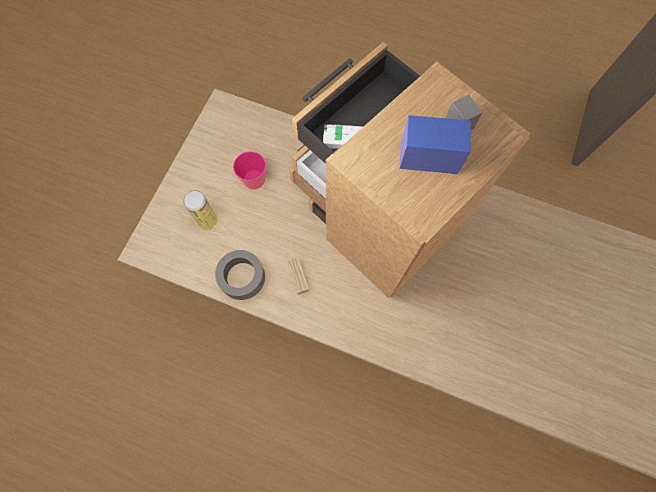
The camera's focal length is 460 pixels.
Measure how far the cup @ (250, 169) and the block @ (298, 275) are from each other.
33.2 cm
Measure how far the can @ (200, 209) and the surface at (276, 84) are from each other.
141.0 cm
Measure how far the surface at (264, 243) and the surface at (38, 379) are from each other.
131.2 cm
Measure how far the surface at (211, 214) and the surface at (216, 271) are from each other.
14.4 cm
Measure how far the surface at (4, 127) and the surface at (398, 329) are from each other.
219.1 cm
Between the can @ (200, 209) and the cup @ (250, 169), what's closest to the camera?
The can
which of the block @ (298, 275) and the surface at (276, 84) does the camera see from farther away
The surface at (276, 84)
